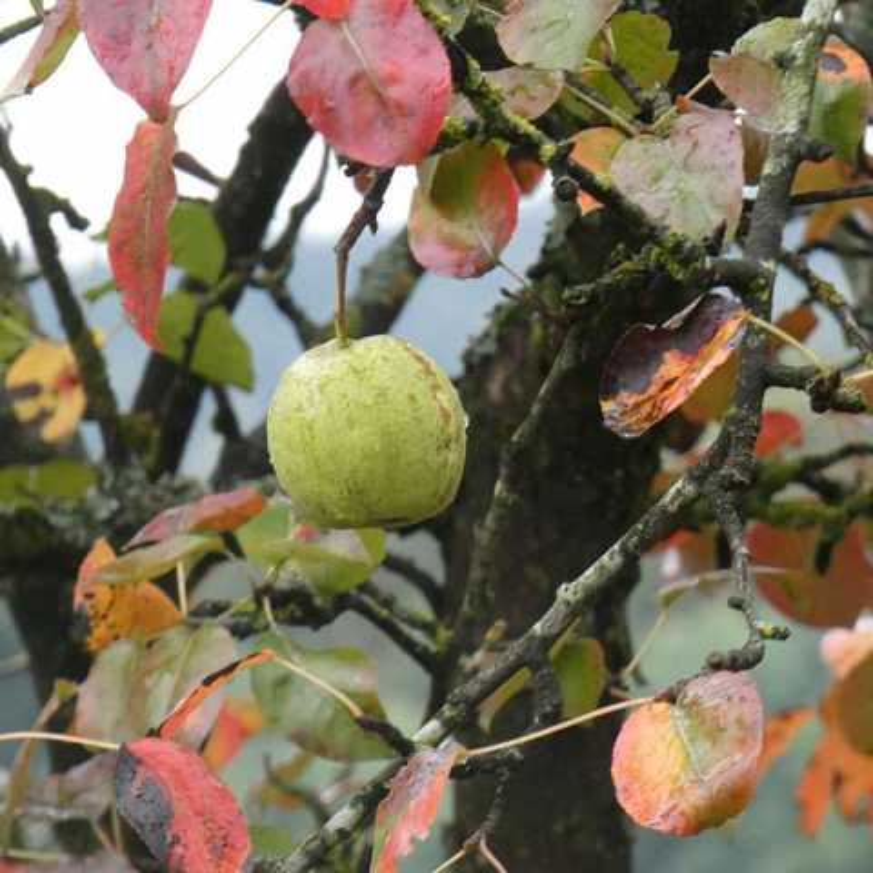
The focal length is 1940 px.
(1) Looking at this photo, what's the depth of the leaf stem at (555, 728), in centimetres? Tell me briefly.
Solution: Close to 45.5 cm.
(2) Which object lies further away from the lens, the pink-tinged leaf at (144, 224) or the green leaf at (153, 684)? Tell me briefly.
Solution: The green leaf is further.
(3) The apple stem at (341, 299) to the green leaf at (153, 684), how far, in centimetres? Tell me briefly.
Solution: approx 16.5 cm
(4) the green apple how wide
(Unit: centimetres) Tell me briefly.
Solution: 5.1 cm
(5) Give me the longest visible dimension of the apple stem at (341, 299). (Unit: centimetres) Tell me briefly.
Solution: 2.4 cm or so.
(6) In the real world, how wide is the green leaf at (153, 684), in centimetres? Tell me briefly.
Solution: Approximately 3.6 cm.
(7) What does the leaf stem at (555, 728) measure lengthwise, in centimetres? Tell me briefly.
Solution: That's around 4.7 cm.
